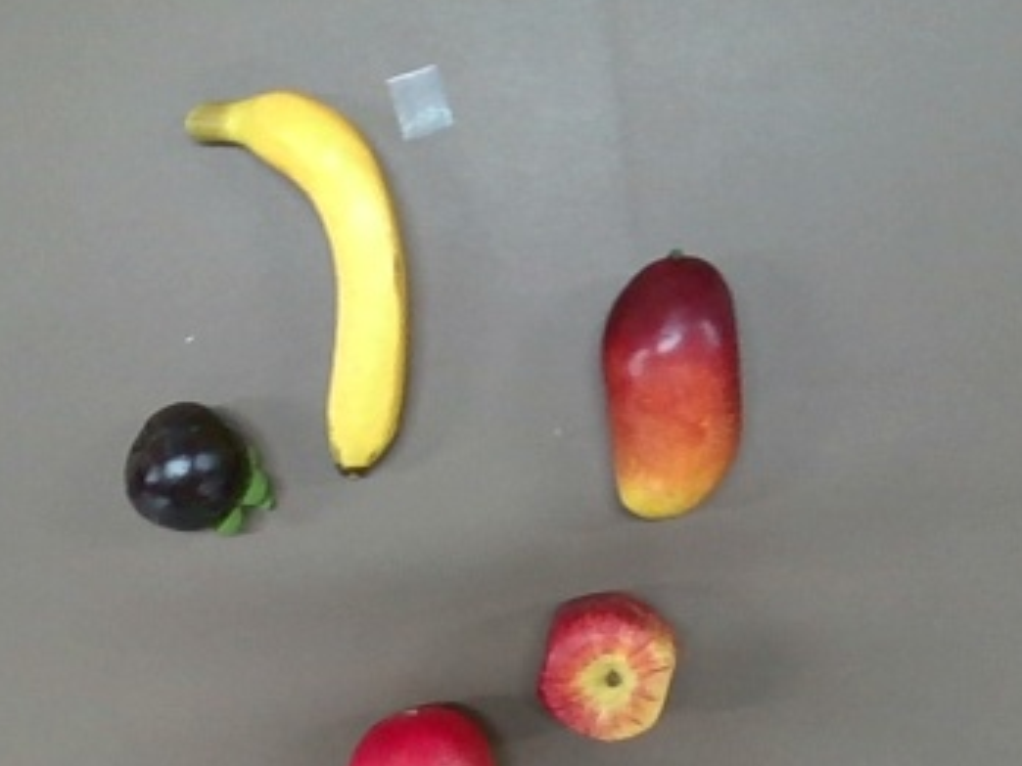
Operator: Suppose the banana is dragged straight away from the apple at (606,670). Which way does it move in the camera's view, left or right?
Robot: left
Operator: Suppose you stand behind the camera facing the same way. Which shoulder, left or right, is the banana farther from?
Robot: right
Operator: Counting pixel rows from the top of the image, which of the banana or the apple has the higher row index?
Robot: the apple
